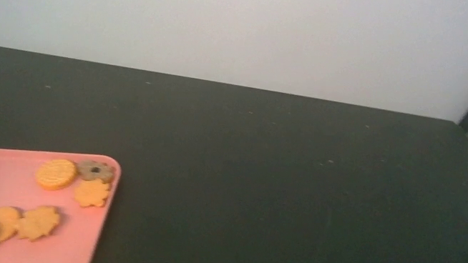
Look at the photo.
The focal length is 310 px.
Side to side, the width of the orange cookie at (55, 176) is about 4.8 cm.
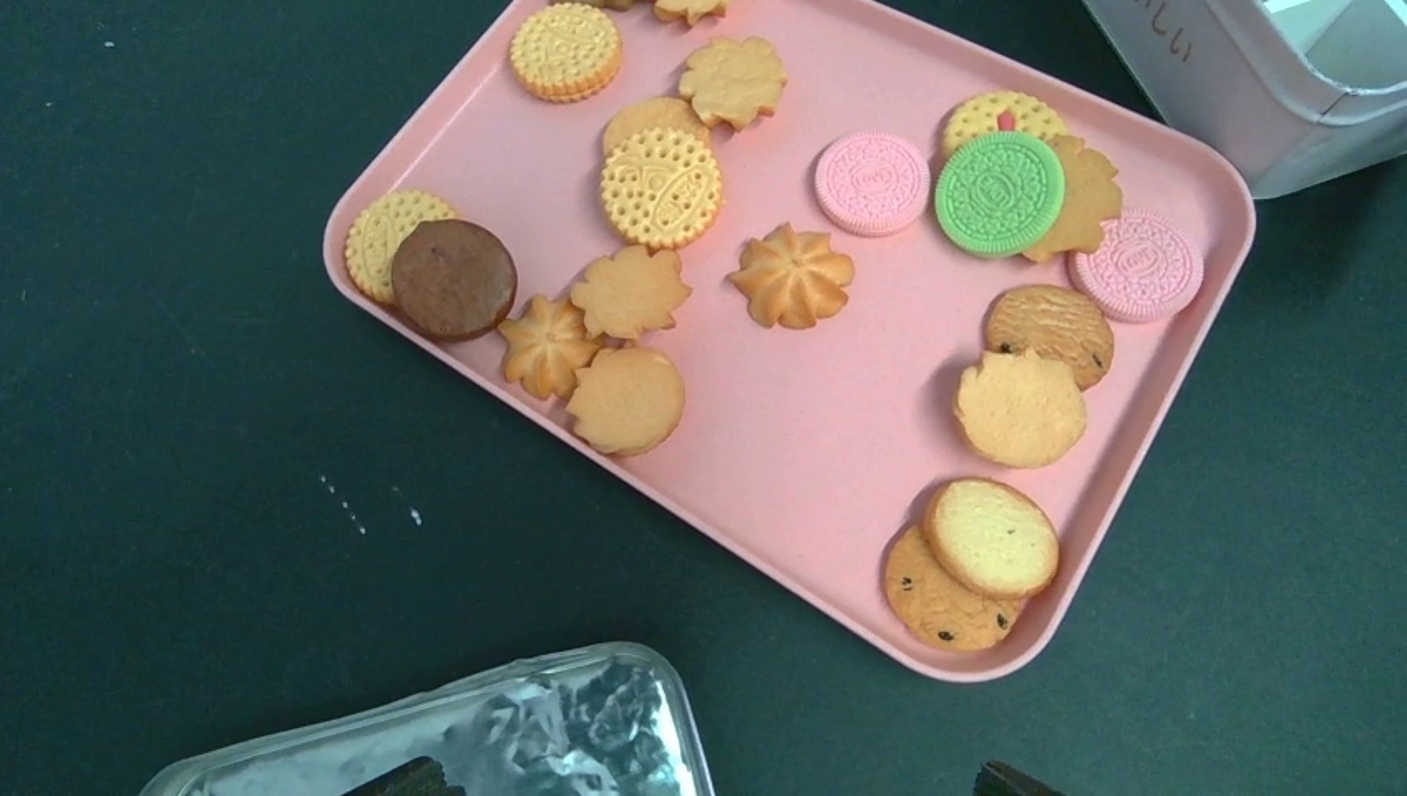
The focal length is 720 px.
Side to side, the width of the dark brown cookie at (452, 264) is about 4.3 cm.
